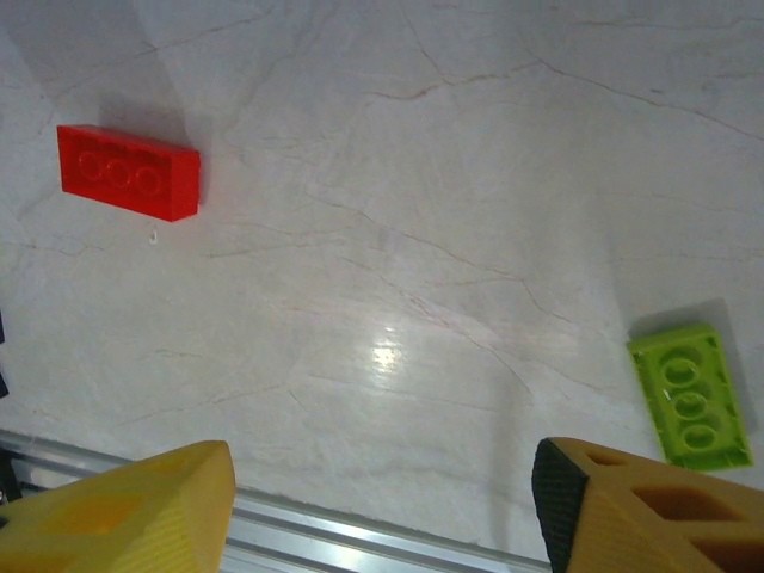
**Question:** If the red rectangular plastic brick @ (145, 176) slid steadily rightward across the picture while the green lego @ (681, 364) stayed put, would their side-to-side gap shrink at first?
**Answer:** Yes

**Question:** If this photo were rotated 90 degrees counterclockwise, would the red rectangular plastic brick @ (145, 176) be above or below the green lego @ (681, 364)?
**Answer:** Below

